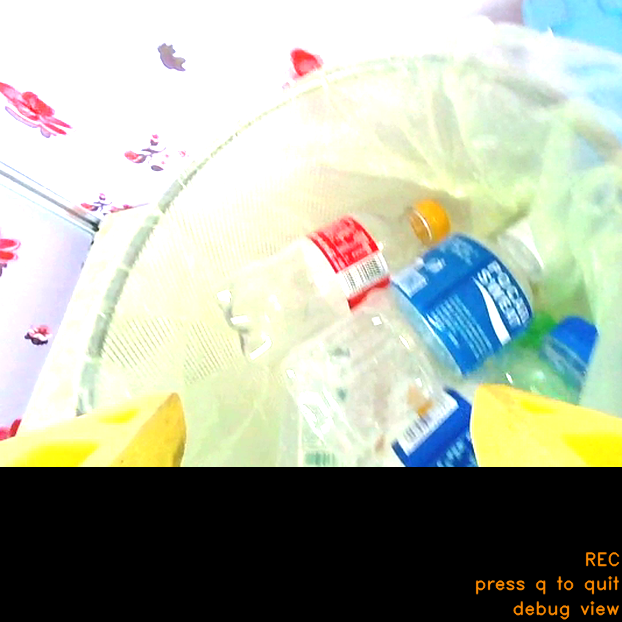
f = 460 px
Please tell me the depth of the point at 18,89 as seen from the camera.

61.5 cm

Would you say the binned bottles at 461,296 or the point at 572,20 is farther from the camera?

the point at 572,20

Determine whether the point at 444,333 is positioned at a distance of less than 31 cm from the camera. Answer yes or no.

yes

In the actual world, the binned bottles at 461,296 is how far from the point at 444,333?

2.0 cm

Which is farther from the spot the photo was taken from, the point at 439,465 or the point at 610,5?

the point at 610,5

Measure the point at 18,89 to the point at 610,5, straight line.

67.9 cm

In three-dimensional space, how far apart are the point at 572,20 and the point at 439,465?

30.2 cm

